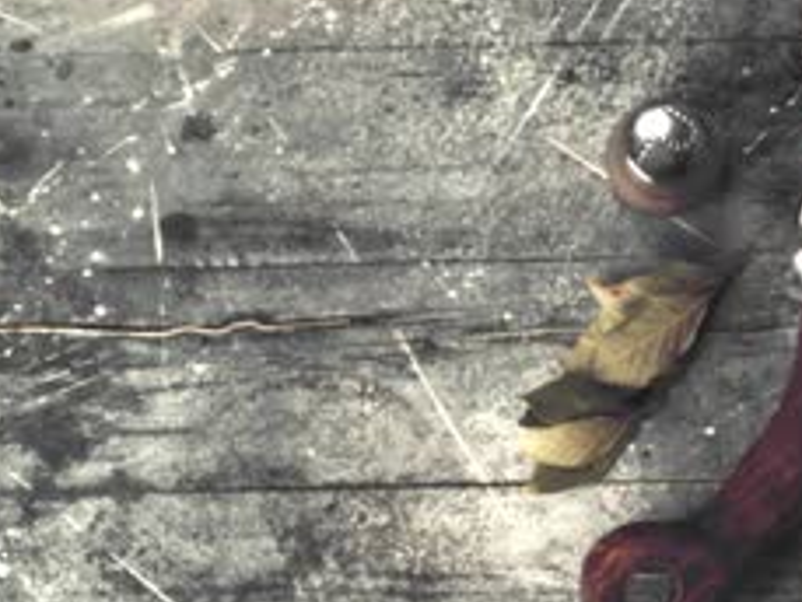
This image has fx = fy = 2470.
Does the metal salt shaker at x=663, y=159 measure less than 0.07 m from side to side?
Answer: yes
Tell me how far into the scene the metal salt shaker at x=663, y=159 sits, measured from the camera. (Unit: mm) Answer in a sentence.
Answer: From where the picture was taken, the metal salt shaker at x=663, y=159 is about 940 mm away.
